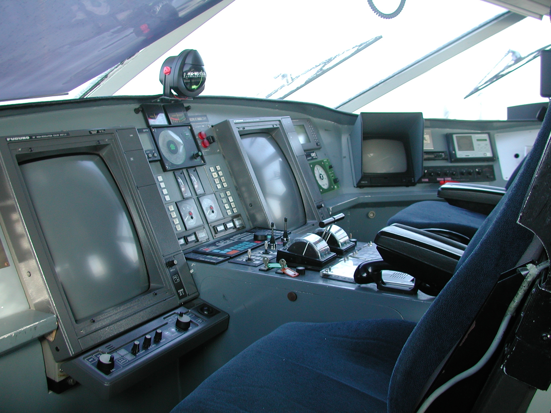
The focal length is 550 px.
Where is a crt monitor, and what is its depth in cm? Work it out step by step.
Location: (86, 232)
Opposite edges: (56, 157), (116, 304)
Size in pixels = sqrt((116 - 56)^2 + (304 - 157)^2) = 159 px
Physical size ≈ 42.4 cm
Distance from the camera = focal length * physical size / size in pixels = 550 * 42.4 / 159 = 146.7 cm
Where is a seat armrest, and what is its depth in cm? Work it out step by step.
Location: (420, 254)
Opposite edges: (375, 237), (454, 267)
Size in pixels = sqrt((454 - 375)^2 + (267 - 237)^2) = 85 px
Physical size ≈ 19.2 cm
Distance from the camera = focal length * physical size / size in pixels = 550 * 19.2 / 85 = 124.2 cm
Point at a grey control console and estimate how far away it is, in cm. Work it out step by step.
Location: (146, 348)
Opposite edges: (77, 379), (226, 313)
Size in pixels = sqrt((226 - 77)^2 + (379 - 313)^2) = 163 px
Physical size ≈ 41.3 cm
Distance from the camera = focal length * physical size / size in pixels = 550 * 41.3 / 163 = 139.4 cm
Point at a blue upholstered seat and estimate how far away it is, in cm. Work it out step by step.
Location: (444, 214)
Opposite edges: (387, 224), (514, 179)
Size in pixels = sqrt((514 - 387)^2 + (224 - 179)^2) = 135 px
Physical size ≈ 48.9 cm
Distance from the camera = focal length * physical size / size in pixels = 550 * 48.9 / 135 = 199.2 cm
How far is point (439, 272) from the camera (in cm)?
123.8
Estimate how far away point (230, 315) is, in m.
1.586
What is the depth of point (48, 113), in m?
1.568
